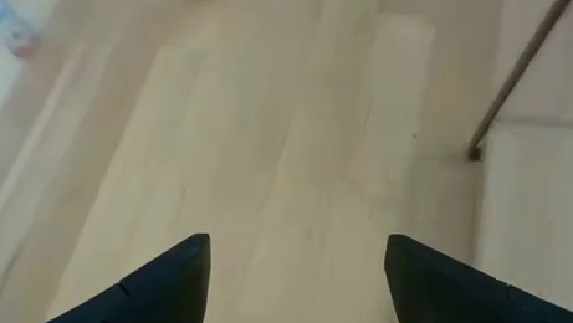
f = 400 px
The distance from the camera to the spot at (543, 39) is 7.2 in.
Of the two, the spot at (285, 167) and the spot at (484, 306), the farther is the spot at (285, 167).
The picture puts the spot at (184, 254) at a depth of 3.6 in.
